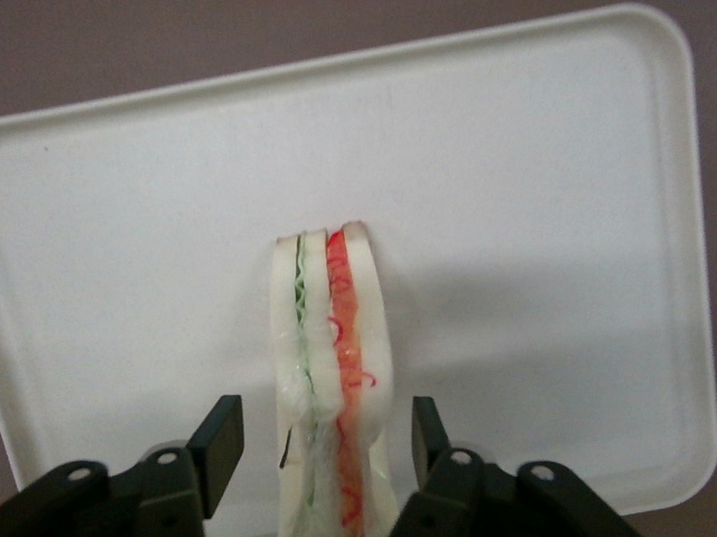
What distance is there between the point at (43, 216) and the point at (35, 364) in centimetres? distance from the point at (43, 216) to the point at (35, 364) is roughly 8.0cm
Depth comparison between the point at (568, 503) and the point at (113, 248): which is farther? When the point at (568, 503) and the point at (113, 248) are compared by camera distance, the farther is the point at (113, 248).
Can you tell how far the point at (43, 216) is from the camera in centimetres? Looking through the camera, the point at (43, 216) is about 22.4cm away.
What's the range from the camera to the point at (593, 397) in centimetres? From the look of it, the point at (593, 397) is 24.2cm from the camera.
